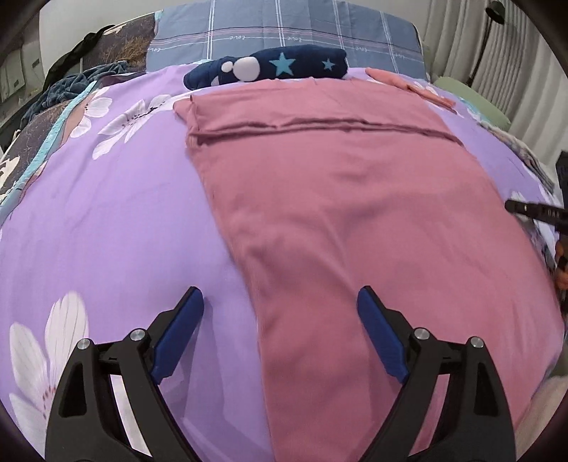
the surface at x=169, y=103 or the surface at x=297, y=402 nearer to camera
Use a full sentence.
Looking at the surface at x=169, y=103 and the surface at x=297, y=402, what sits nearer the lens is the surface at x=297, y=402.
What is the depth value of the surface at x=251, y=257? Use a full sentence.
The range from the camera to the surface at x=251, y=257 is 4.8in.
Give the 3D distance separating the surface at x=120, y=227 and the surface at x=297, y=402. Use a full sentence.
As the crow flies, the surface at x=120, y=227 to the surface at x=297, y=402 is 6.6in.
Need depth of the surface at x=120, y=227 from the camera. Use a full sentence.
The surface at x=120, y=227 is at a depth of 5.3in.
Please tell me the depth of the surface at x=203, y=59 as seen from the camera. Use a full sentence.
Relative to the camera, the surface at x=203, y=59 sits at a depth of 24.7in.
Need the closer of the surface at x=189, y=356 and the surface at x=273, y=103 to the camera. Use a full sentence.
Depth-wise, of the surface at x=189, y=356 and the surface at x=273, y=103, the nearer is the surface at x=189, y=356.
